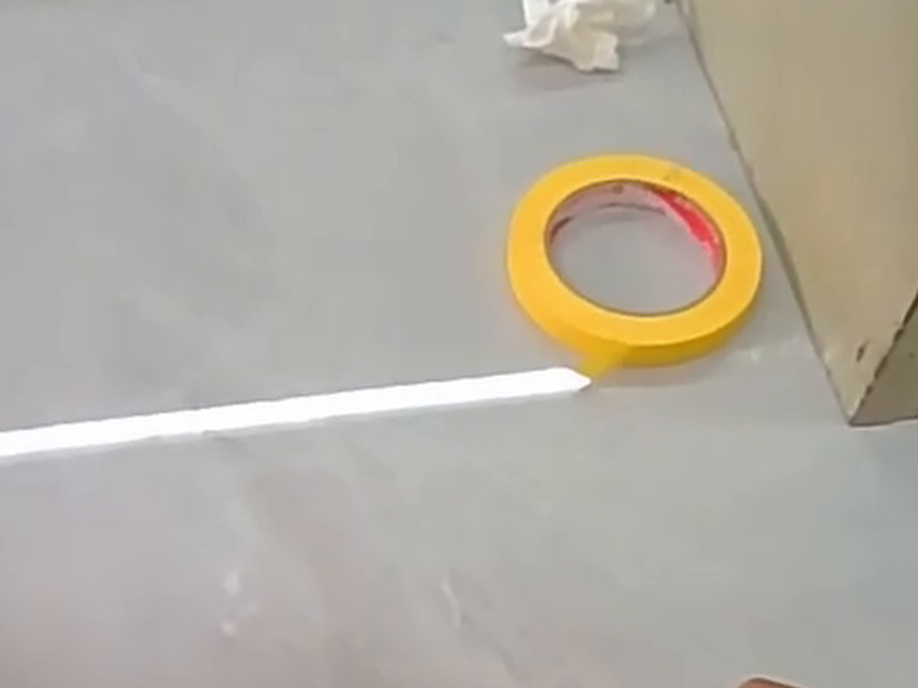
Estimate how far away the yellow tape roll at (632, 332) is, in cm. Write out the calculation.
Edges: (505, 265), (762, 265)
True span ≈ 11.3 cm
Apparent span = 762 - 505 = 257 px
Focal length ≈ 1230 px
Distance from the camera = focal length · true span / apparent span = 1230 · 11.3 / 257 = 54.1 cm
